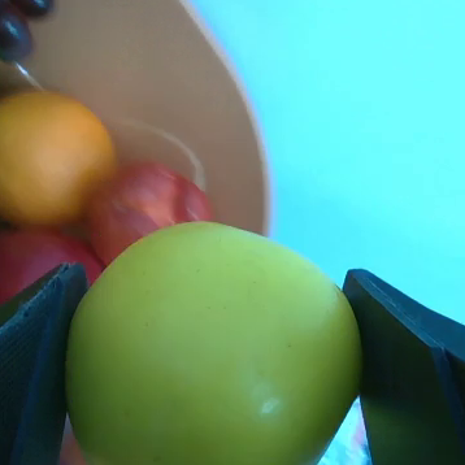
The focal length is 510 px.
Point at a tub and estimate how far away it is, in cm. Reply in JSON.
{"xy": [161, 72], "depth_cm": 24.7}
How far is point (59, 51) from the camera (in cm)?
24.6
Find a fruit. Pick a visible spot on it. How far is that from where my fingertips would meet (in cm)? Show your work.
Where the fingertips would meet: pixel (215, 281), depth ≈ 14.9 cm
Fruit: pixel (212, 373), depth ≈ 10.4 cm
Ahead = object depth - fingertip depth = 10.4 - 14.9 = -4.5 cm
Right of the fingertips ≈ 0.0 cm
Down from the fingertips ≈ 1.3 cm
Distance = √(ahead² + right² + down²) = √((-4.5)² + 0.0² + 1.3²) = 4.7 cm
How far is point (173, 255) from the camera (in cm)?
12.5
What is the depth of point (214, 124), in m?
0.261
